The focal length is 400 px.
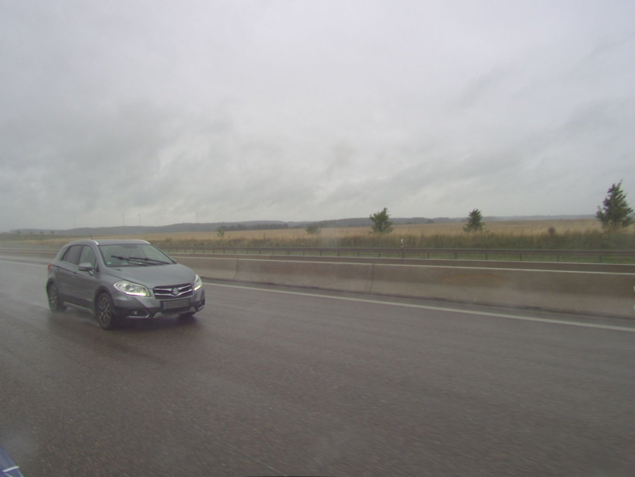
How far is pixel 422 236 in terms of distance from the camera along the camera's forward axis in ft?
110

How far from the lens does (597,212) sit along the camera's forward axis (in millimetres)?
30508

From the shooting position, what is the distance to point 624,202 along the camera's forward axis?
2919 cm

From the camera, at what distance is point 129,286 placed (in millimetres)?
8752

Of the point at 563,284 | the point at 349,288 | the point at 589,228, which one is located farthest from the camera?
the point at 589,228

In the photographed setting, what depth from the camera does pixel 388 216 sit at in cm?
4239

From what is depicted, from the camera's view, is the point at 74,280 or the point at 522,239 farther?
the point at 522,239

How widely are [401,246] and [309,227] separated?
58.7ft

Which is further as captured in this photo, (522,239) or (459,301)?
(522,239)

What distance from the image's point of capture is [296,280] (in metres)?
13.0

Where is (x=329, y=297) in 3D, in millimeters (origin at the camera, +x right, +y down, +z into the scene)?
(300, 1511, 10590)

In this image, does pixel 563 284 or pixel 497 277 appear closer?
pixel 563 284

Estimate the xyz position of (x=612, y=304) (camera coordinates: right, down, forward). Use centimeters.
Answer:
(567, 124, 803)

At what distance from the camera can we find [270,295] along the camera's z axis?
11.0 meters

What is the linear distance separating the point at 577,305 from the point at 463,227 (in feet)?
97.0

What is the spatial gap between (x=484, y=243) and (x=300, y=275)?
21161 mm

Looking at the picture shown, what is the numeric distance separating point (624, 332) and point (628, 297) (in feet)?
7.51

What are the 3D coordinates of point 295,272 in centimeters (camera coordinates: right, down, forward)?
(-76, 110, 1315)

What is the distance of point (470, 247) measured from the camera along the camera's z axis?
99.4ft

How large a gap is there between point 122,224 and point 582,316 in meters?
9.32

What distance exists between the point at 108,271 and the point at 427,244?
27338 millimetres

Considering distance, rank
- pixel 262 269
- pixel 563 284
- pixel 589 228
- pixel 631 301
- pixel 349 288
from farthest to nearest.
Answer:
1. pixel 589 228
2. pixel 262 269
3. pixel 349 288
4. pixel 563 284
5. pixel 631 301

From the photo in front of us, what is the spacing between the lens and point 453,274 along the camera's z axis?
32.7 feet
